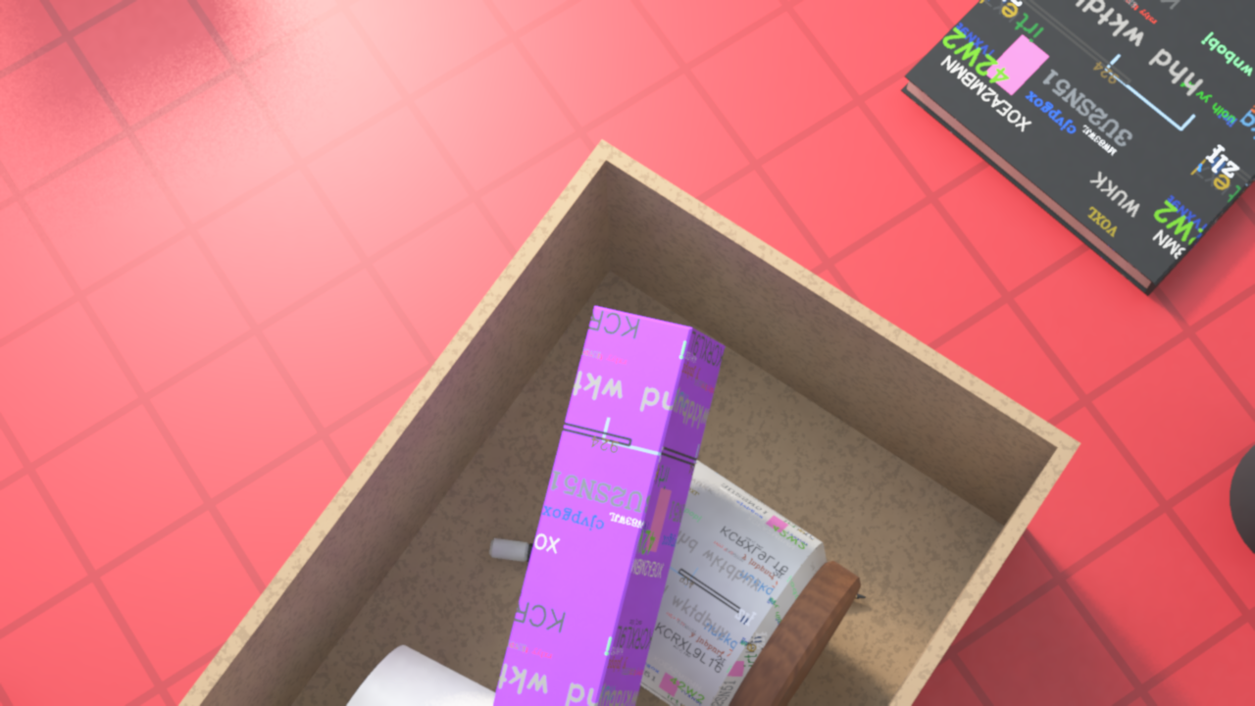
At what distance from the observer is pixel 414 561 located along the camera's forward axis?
2.856 ft

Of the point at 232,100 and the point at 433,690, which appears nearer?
the point at 433,690

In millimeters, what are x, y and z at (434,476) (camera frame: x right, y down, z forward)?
(-73, 47, 844)

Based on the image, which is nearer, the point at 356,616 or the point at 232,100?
the point at 356,616

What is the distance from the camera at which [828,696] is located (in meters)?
0.854

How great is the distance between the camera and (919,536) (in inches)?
34.35

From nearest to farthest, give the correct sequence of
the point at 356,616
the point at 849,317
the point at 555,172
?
the point at 849,317 → the point at 356,616 → the point at 555,172

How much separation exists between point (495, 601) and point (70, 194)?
9.79 inches

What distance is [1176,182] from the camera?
35.63 inches

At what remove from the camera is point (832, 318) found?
79.1 centimetres

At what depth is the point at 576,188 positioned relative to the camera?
0.792m

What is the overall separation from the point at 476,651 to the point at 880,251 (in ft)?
0.761

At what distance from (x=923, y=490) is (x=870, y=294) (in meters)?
0.085

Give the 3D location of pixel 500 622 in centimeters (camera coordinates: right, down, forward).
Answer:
(-4.9, 10.5, 86.3)

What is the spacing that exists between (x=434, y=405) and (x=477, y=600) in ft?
0.375

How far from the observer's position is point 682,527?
786 millimetres

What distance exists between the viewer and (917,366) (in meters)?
0.780

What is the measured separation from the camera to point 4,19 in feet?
3.103

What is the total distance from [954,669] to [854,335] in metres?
0.152

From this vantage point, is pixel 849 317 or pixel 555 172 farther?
pixel 555 172

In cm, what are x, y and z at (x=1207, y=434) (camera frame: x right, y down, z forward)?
(23.2, 3.3, 88.8)

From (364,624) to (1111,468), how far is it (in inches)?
11.86

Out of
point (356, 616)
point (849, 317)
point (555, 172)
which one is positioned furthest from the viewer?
point (555, 172)
